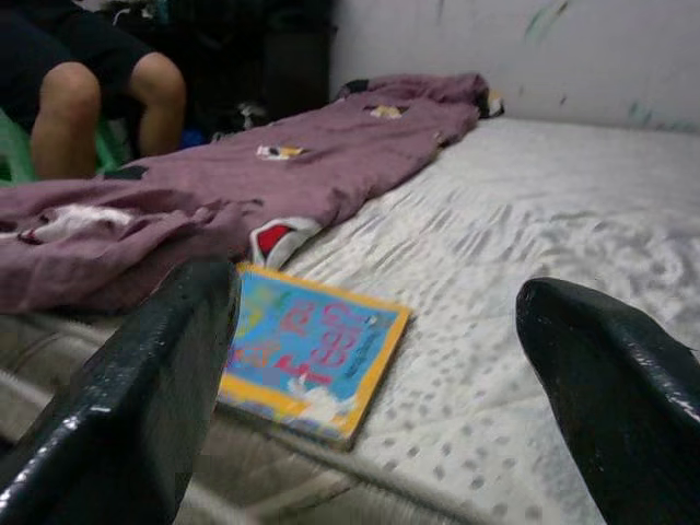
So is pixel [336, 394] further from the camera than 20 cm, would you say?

Yes.

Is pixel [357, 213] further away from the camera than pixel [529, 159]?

No.

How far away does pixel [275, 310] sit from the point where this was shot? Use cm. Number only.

38.9

